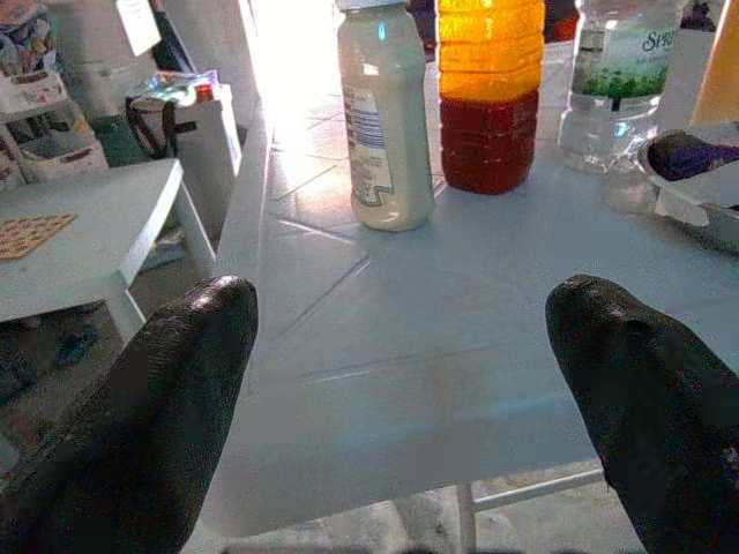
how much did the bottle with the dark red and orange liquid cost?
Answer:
can't tell from the photo
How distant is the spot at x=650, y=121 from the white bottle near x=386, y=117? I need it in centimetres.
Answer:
Roughly 18.9 centimetres in a straight line.
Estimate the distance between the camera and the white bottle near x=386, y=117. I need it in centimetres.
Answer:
24.6 centimetres, roughly.
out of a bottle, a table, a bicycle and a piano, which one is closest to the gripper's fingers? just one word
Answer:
table
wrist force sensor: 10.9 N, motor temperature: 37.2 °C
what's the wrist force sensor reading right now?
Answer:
10.9 N
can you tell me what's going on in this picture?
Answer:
a gripper with two black fingers is over a pale table that has a creamy white bottle, a bottle with orange and dark red in it, a clear bottle and a tray on it, with a small white table and some storage off to the left.
